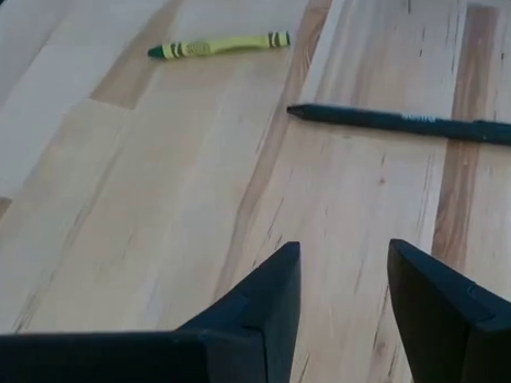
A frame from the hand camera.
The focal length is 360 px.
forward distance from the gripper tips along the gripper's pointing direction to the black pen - 3.9 inches
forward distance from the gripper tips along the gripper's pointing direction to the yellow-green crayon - 5.6 inches
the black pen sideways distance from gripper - Right: 2.0 inches
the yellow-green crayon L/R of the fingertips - Left
